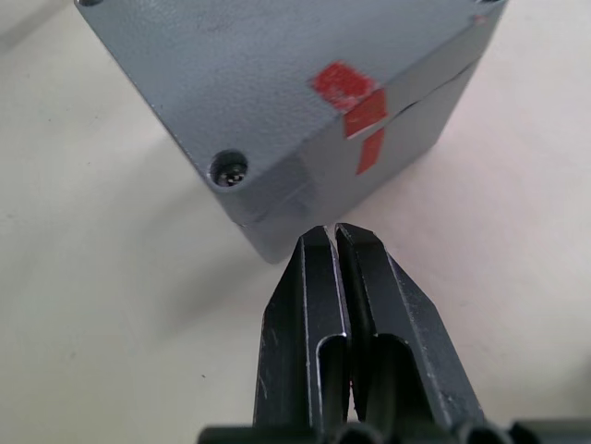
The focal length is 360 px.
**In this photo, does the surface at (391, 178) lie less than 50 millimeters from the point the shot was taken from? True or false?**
False.

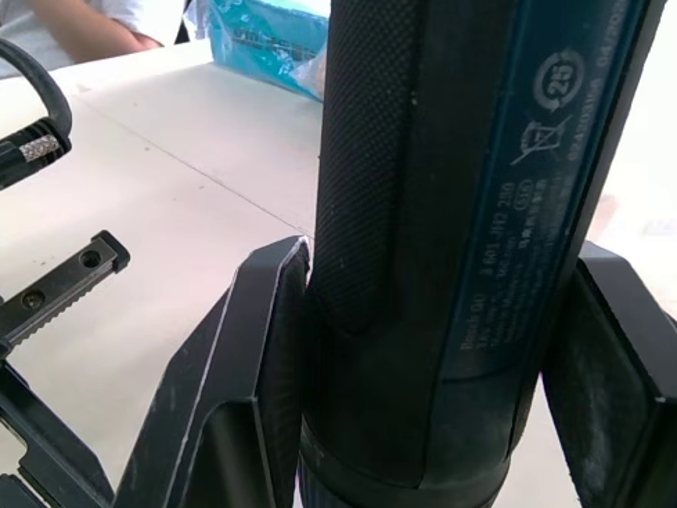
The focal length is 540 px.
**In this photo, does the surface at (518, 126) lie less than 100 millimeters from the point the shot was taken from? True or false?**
True.

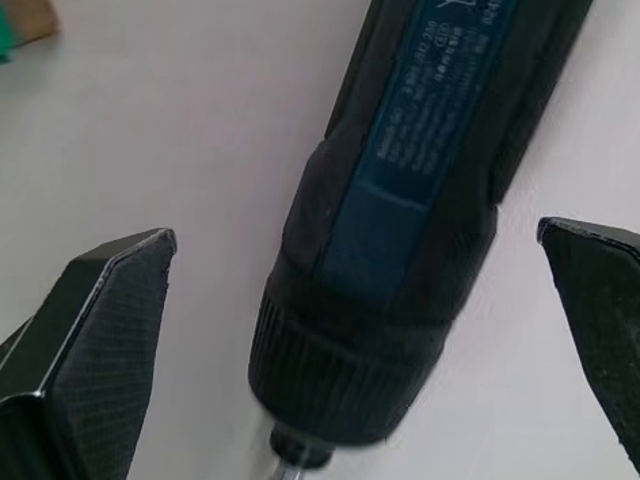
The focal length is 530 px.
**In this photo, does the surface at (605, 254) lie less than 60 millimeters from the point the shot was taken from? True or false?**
False.

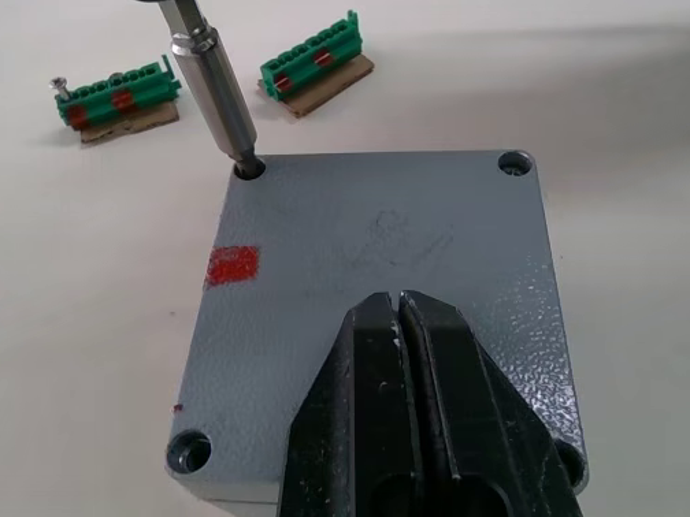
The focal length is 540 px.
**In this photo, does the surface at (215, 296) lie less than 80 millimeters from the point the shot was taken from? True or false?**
False.

